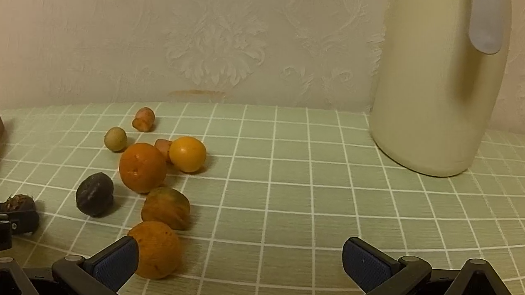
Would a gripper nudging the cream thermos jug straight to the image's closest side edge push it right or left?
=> right
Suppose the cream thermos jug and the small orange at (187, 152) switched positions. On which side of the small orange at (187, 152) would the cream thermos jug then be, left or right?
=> left
